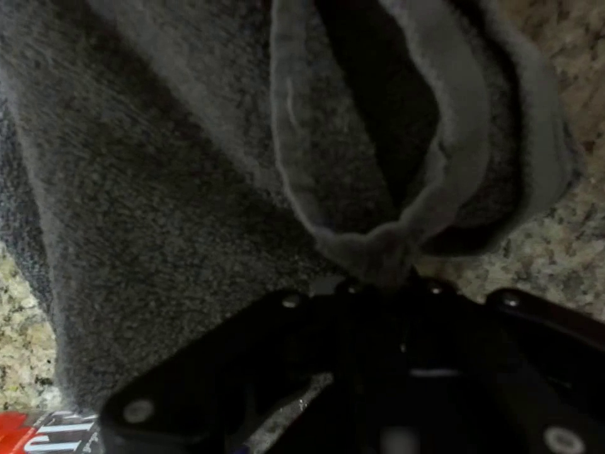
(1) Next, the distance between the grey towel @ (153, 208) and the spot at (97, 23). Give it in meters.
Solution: 0.061 m
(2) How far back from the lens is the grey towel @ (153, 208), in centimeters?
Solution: 15.6 cm
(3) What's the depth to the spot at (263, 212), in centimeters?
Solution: 15.9 cm
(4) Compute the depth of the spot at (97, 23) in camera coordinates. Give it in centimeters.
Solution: 14.3 cm
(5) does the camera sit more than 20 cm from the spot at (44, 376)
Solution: Yep
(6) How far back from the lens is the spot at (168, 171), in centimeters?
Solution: 15.5 cm
